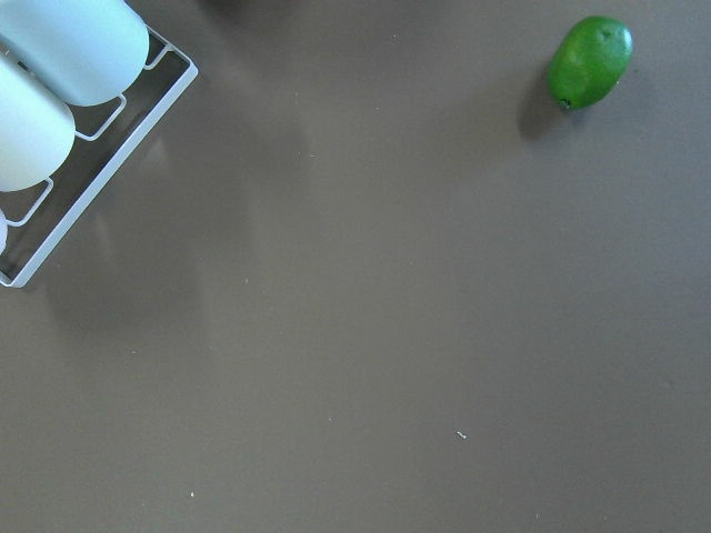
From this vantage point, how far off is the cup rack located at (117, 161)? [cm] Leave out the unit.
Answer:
40.4
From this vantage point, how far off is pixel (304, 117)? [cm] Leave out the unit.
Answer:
40.8
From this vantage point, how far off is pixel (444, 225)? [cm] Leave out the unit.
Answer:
39.6
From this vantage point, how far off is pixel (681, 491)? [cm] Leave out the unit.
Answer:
37.2
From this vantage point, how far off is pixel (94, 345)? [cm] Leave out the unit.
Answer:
39.7
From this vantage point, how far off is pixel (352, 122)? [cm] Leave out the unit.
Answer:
40.6
